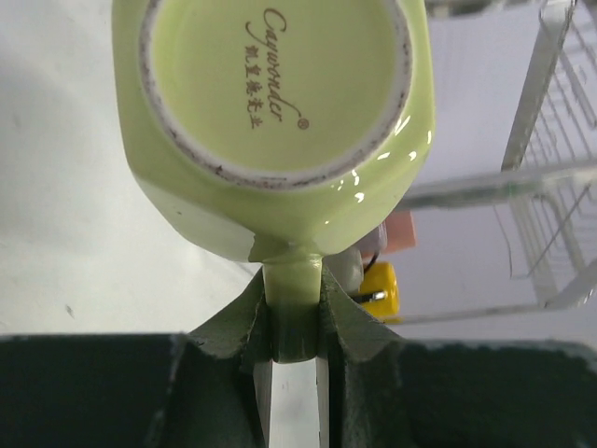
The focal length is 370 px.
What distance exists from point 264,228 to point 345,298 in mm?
33

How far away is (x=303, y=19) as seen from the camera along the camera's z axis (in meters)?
0.09

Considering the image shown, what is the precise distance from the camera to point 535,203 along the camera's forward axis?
0.60 metres

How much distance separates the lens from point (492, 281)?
2.942ft

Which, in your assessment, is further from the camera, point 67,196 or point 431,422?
point 67,196

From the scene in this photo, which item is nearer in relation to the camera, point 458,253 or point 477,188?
point 477,188

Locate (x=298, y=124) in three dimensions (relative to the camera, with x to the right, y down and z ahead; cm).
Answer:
(0.0, -2.5, 9.0)

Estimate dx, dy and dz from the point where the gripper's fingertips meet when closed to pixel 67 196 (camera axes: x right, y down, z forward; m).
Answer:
(-0.120, -0.034, 0.038)

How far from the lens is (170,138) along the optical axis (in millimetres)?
84

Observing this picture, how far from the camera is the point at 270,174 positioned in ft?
0.29

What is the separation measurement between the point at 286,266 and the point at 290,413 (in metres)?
0.39

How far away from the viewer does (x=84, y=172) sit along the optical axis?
200 millimetres

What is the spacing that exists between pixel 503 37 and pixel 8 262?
693 millimetres

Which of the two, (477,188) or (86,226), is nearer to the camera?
(86,226)

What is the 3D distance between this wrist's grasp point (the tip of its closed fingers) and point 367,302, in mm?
405

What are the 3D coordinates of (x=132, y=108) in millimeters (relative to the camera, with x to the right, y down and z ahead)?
(-39, -28, 86)

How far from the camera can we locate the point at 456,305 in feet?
2.96

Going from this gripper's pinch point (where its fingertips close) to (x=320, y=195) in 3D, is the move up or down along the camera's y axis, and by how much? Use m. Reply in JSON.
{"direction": "up", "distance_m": 0.026}

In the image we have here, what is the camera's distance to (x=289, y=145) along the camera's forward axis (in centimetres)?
8.9

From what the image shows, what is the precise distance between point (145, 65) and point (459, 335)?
3.095 feet

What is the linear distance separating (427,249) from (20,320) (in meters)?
0.94

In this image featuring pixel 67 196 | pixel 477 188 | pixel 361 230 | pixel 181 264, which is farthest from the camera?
pixel 477 188

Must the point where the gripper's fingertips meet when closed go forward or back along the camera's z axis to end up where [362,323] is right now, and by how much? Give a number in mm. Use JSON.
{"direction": "back", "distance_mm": 62}

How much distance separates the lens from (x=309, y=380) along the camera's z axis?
1.727 feet

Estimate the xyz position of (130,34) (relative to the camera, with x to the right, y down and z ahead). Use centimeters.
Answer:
(-3.9, -4.5, 8.4)

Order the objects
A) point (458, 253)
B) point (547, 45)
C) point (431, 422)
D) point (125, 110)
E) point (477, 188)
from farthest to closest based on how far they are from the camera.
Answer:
point (458, 253) → point (477, 188) → point (547, 45) → point (125, 110) → point (431, 422)

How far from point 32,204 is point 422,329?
889mm
